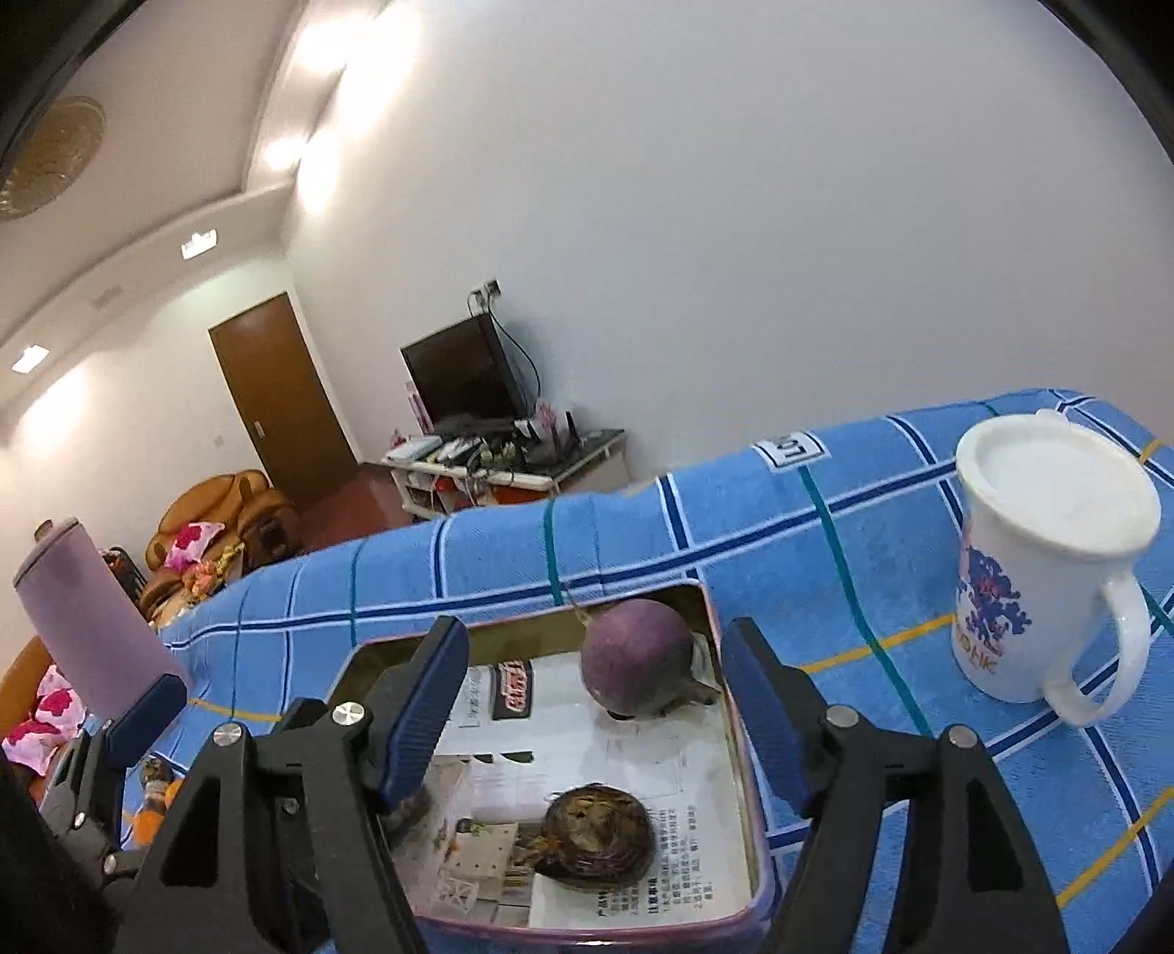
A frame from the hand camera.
Input: For a two-finger grasp, how wide is the purple fruit at 637,666? Tell me briefly.
Output: The purple fruit at 637,666 is roughly 0.047 meters across.
Input: What's the camera depth reading for the brown striped fruit at 596,828? Answer in a sentence.
Output: Relative to the camera, the brown striped fruit at 596,828 sits at a depth of 0.125 meters.
